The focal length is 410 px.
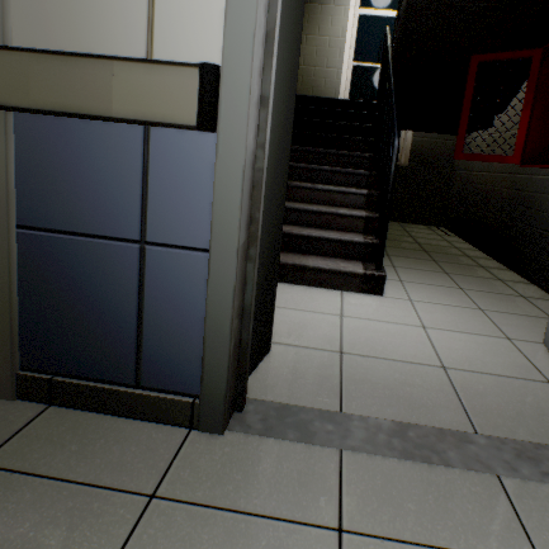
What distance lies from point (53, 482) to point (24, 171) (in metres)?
0.91

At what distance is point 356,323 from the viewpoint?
2.42 meters

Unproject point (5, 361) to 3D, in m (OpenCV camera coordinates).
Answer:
(-0.90, 0.29, 1.47)

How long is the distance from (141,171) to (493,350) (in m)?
2.02

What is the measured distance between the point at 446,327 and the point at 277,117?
5.62 feet

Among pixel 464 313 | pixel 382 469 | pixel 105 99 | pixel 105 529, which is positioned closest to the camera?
pixel 105 529

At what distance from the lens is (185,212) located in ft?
4.12

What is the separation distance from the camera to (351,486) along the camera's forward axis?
1.24 m

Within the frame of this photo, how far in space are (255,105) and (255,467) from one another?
108 centimetres

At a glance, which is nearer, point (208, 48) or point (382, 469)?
point (208, 48)

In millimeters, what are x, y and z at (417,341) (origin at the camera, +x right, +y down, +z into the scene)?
(798, 363, 2245)

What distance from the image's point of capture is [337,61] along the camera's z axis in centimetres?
657

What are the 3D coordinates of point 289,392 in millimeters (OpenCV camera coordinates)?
(67, 464, 1680)

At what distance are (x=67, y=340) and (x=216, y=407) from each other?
0.55 metres

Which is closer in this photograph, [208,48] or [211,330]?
[208,48]

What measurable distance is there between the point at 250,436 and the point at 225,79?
1.13m

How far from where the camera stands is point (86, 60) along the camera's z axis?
1.13 meters

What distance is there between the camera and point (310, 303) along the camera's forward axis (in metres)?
2.68

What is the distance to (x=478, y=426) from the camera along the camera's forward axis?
1.55m

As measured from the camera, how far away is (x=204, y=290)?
131 cm

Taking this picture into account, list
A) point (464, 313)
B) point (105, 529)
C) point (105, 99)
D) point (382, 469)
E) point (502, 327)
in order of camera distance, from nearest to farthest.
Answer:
point (105, 529) < point (105, 99) < point (382, 469) < point (502, 327) < point (464, 313)

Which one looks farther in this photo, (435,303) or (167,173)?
(435,303)

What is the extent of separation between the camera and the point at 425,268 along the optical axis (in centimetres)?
392
